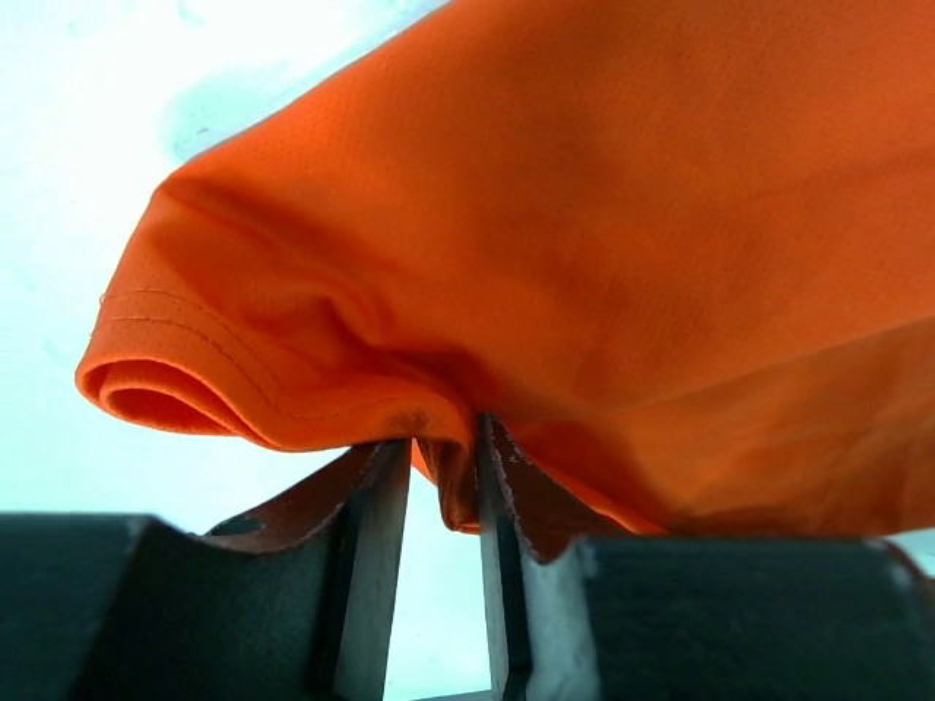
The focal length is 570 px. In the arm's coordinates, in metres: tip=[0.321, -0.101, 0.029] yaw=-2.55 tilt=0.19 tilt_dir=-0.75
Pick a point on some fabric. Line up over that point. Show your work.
Fabric: at (631, 230)
Where the gripper would land: (442, 422)
Offset right in the picture ≈ 0.043 m
Offset up in the picture ≈ 0.047 m
Picture right, in the arm's axes = (cos(yaw), sin(yaw)) = (cos(-2.55), sin(-2.55)) = (-0.830, -0.558)
Picture up, in the arm's axes = (-sin(yaw), cos(yaw)) = (0.558, -0.830)
Move = offset right × picture right + offset up × picture up = 0.043 × (-0.830, -0.558) + 0.047 × (0.558, -0.830) = (-0.009, -0.063) m
New position = tip + move = (0.321, -0.101) + (-0.009, -0.063) = (0.312, -0.164) m
Distance to move = √((-0.009)² + (-0.063)²) = 0.064 m
Lined up to begin with (within 0.02 m)? 0.064 ≥ 0.02, so no
